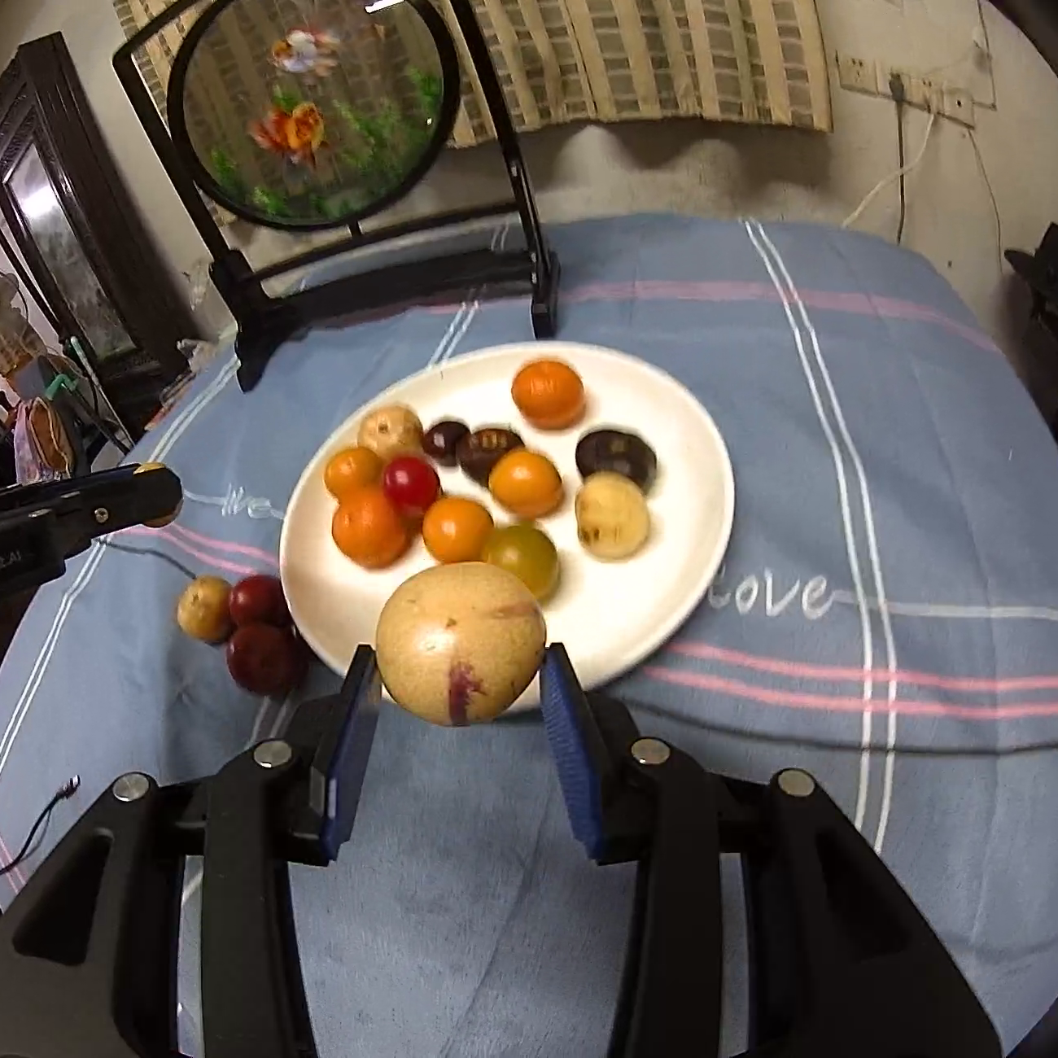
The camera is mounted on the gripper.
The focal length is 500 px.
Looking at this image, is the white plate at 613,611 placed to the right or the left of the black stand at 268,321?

right

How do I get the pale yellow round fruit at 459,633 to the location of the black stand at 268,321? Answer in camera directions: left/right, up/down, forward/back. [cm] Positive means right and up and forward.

-23.1, +27.1, +42.4

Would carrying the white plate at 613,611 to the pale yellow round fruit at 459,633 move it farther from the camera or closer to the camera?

closer

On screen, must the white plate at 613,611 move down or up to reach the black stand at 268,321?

up

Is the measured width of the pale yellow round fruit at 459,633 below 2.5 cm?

No.

